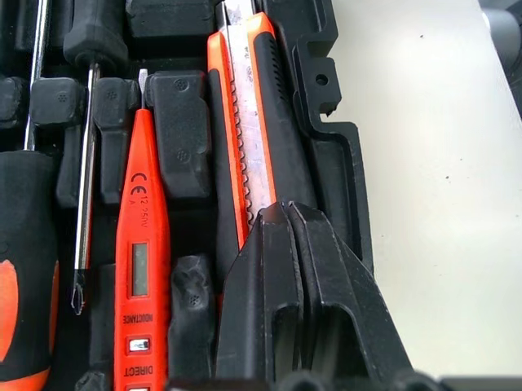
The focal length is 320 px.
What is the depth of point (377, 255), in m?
0.132
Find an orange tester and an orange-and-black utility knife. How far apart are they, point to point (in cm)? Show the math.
Orange tester: pixel (138, 270), depth ≈ 10.4 cm
Orange-and-black utility knife: pixel (245, 122), depth ≈ 11.8 cm
Difference in the image plane ≈ 6.1 cm
Depth difference = 11.8 − 10.4 = 1.4 cm
Straight-line distance = √(difference in the image plane² + depth difference²) = √(6.1² + 1.4²) = 6.3 cm
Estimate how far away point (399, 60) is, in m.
0.156
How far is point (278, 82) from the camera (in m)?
0.119
